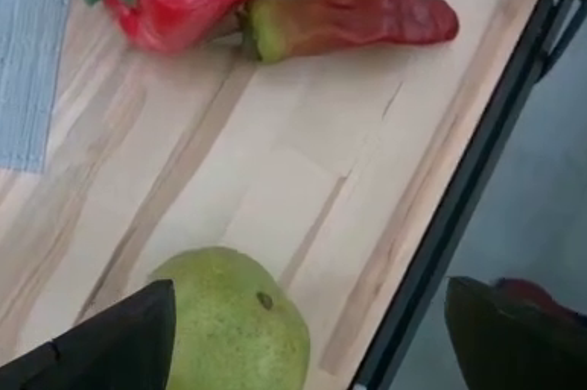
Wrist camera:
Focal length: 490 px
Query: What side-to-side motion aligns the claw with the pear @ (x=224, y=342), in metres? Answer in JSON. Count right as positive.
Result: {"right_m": -0.026}
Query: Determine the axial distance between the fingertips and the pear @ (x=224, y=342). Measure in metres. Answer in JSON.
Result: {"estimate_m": 0.064}
